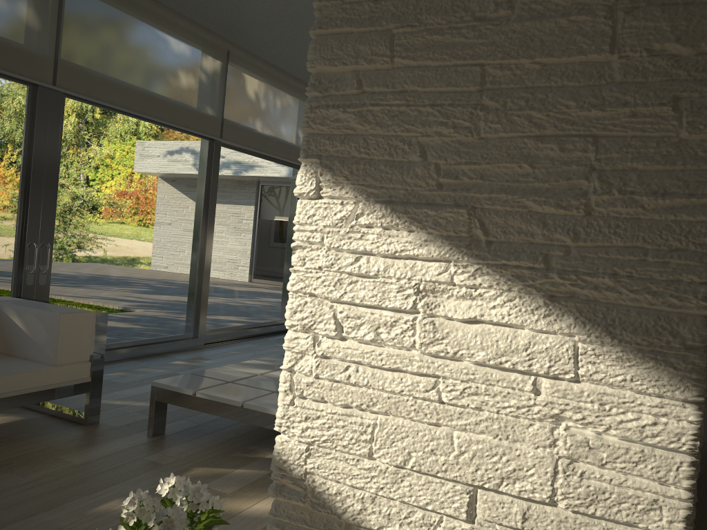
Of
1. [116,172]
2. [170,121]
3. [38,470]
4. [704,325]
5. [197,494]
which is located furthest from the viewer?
[170,121]

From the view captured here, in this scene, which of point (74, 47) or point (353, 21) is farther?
point (74, 47)

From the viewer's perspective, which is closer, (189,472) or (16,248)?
(189,472)

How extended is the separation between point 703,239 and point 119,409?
12.0ft

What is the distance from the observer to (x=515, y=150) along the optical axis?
0.98m

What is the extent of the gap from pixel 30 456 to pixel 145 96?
3.21 m

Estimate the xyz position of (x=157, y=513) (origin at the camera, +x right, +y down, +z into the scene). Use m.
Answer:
(-0.41, 0.54, 1.28)

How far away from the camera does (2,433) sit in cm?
321

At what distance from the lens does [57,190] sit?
4.54 metres

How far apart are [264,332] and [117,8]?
3.83 m

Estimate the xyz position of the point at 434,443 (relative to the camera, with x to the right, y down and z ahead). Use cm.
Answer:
(13, 31, 102)

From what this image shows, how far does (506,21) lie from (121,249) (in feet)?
15.4

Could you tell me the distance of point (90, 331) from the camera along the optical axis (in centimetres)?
339

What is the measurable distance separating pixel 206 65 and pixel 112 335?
104 inches

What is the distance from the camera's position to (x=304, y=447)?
1.13 metres

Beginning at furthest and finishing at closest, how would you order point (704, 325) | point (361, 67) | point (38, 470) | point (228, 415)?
point (228, 415) → point (38, 470) → point (361, 67) → point (704, 325)

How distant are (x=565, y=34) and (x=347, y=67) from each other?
1.23ft

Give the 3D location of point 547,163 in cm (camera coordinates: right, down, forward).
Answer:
(30, -15, 95)

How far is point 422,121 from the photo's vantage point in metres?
1.04

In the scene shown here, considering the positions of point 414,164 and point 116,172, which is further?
point 116,172

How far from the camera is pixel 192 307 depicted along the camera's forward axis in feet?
19.7

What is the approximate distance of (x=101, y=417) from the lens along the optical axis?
11.9ft

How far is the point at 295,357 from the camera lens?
1.15m
